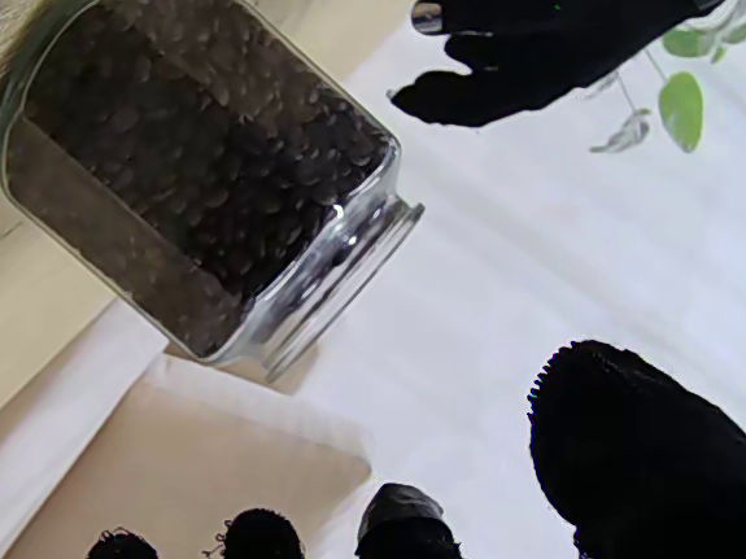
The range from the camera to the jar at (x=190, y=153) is 23.6 centimetres.
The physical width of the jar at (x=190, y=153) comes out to 14.2 centimetres.
